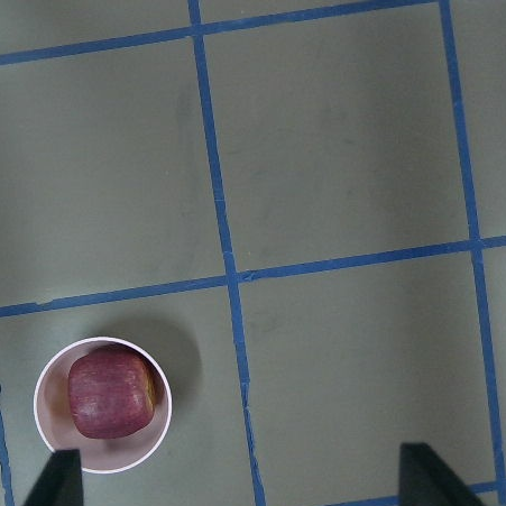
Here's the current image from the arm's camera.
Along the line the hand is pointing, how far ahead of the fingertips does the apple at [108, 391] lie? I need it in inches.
10.7 inches
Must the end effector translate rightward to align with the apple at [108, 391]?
No
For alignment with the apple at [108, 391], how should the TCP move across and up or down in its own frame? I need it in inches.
Left: 3.6 inches, down: 2.8 inches
